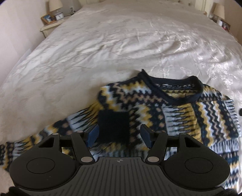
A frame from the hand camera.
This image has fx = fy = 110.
the spot at pixel x=54, y=105 depth estimate:
0.26 m
the bedside table @ x=51, y=25 distance from the bed @ x=105, y=45:
1.23 m
the spot at pixel x=83, y=77 observed depth:
0.31 m
the patterned knitted sweater @ x=181, y=114 depth (from camera):
0.23 m
nearer the camera, the bedside table @ x=51, y=25 or the bed @ x=105, y=45:
the bed
